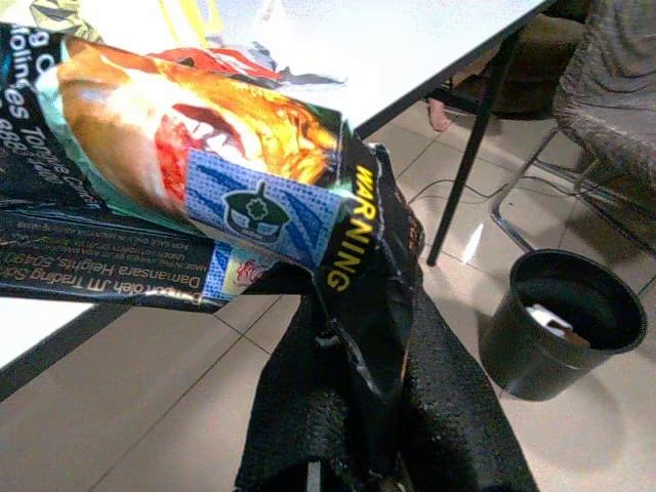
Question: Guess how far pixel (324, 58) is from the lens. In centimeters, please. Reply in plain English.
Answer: The distance from the camera to pixel (324, 58) is 37.5 centimetres.

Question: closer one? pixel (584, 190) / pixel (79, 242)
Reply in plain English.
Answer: In the comparison between pixel (584, 190) and pixel (79, 242), the closer to the camera is pixel (79, 242).

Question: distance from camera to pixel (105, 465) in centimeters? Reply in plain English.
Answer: The camera's distance to pixel (105, 465) comes out to 76.8 centimetres.

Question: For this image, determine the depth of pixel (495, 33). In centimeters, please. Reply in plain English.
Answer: The camera's distance to pixel (495, 33) comes out to 45.1 centimetres.

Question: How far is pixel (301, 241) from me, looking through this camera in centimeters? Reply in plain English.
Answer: Measured from the camera, pixel (301, 241) is 6.0 centimetres away.

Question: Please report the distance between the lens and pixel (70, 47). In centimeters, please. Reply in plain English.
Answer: The camera is separated from pixel (70, 47) by 6.1 centimetres.

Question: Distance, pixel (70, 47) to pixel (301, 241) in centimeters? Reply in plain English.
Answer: From pixel (70, 47) to pixel (301, 241) it is 4.4 centimetres.

